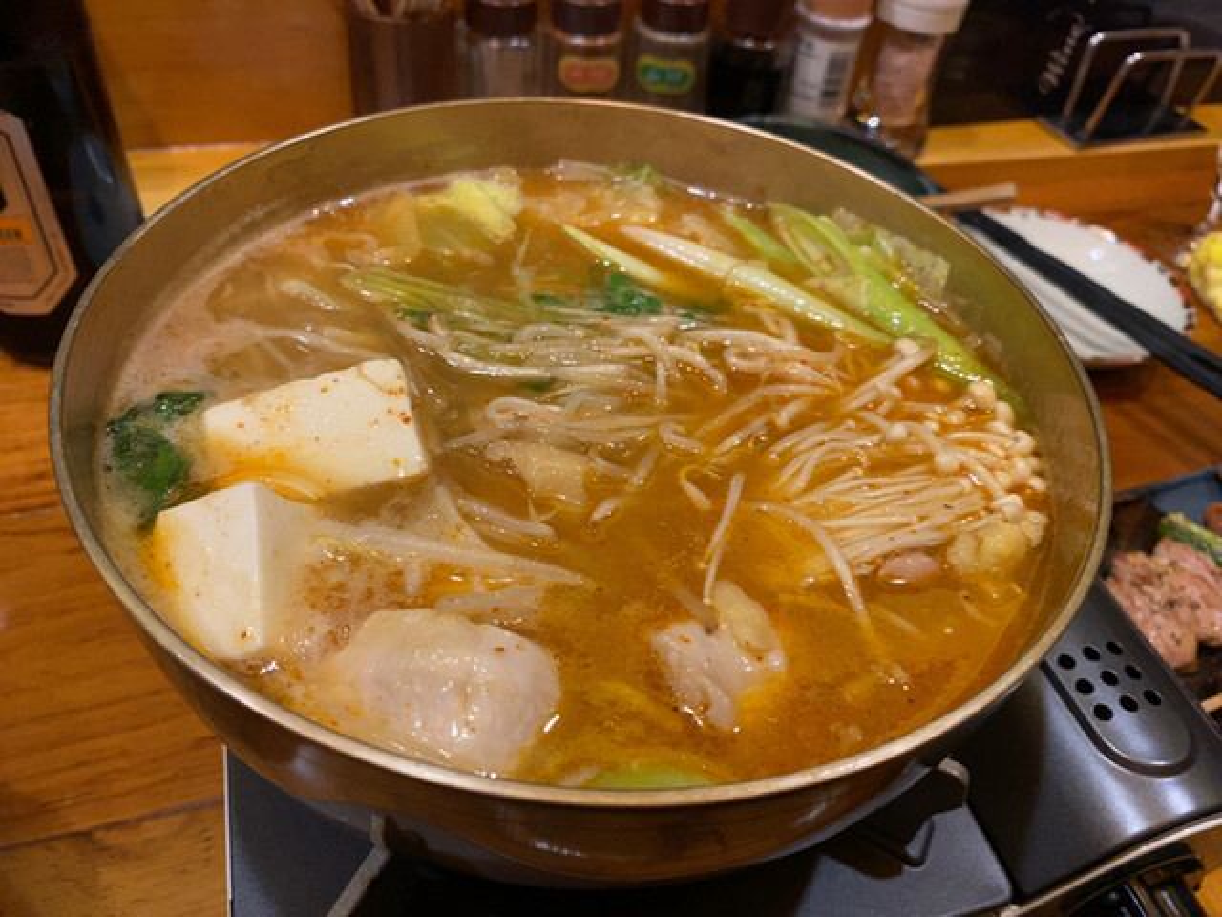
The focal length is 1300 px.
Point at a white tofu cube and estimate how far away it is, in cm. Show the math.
Position in the image: (323, 428)
Edge pixels: (205, 434), (415, 425)
Apparent size = √((415 − 205)² + (434 − 425)²) = 210 px
True size ≈ 5.2 cm
Distance = focal length × true size / apparent size = 1300 × 5.2 / 210 = 32.2 cm
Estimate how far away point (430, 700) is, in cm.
27.2
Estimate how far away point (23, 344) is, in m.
0.442
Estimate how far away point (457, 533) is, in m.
0.312
